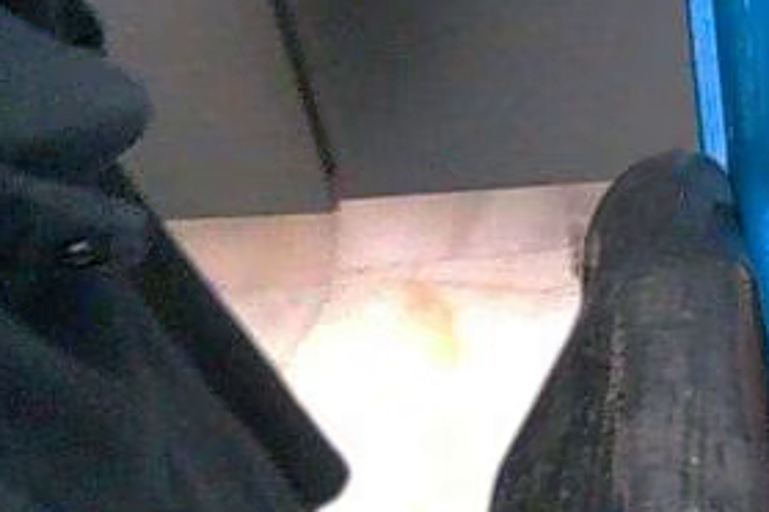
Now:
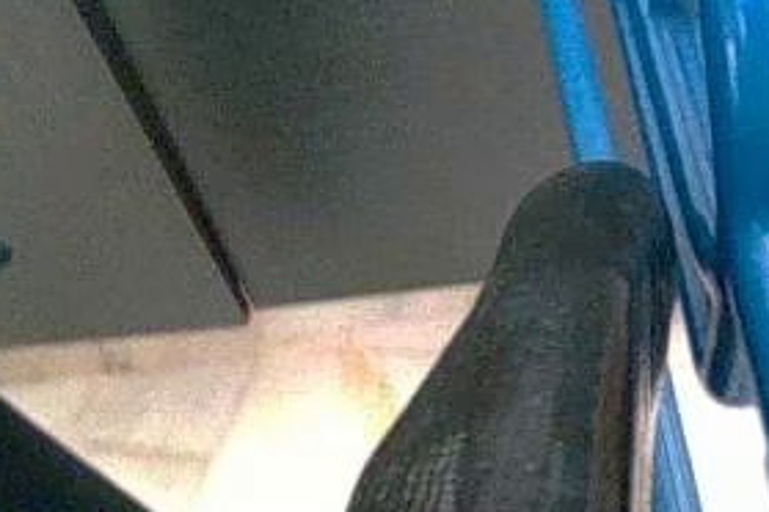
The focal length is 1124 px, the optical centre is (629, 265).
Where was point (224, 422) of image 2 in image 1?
[299, 340]
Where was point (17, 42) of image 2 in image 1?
out of view
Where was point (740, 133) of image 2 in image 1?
moved
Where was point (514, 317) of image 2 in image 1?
on the gripper
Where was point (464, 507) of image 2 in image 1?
on the gripper
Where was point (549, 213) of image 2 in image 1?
on the gripper
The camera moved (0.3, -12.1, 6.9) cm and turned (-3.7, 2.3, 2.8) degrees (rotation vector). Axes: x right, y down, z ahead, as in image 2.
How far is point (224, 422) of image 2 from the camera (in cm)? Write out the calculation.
Match in image 1: (299, 340)
Lens distortion: small
With the camera's turn undone = (299, 340) rotated by (3.7, -2.3, -2.8) degrees = (253, 285)
Shift in y = 285 − 422 = -137 px
Pixels from centre = 285 − 265 = 20 px
Depth = (focal length × move down − pixels from centre × move ahead) ÷ shift = (1124 × (-12.1) − 20 × 6.9) ÷ (-137) = (-13600.4 − 138) ÷ (-137) = -13738.4 ÷ (-137) = 100.3 cm
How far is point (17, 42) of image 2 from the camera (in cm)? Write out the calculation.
Match in image 1: out of view, so can't triangulate
Depth by eye ≈ 54.3 cm
